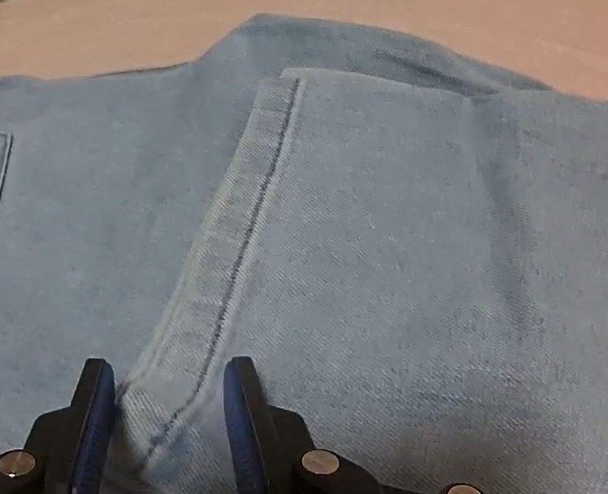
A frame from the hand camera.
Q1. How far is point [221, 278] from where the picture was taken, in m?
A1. 0.129 metres.

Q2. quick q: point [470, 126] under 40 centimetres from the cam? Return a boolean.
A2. True

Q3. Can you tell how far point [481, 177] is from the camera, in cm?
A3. It's 14.2 centimetres away.

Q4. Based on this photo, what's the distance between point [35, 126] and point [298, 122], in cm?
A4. The distance is about 10.8 centimetres.

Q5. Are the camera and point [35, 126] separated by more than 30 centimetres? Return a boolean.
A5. False

